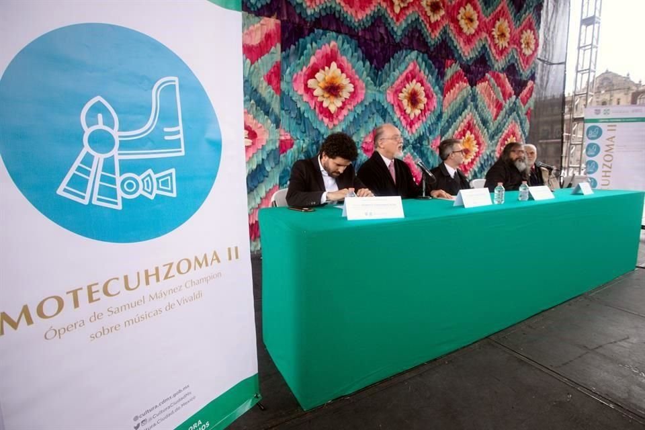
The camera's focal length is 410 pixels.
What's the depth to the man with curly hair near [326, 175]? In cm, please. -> 237.8cm
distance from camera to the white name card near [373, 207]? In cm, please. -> 161.0cm
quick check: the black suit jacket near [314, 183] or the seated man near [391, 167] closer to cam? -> the black suit jacket
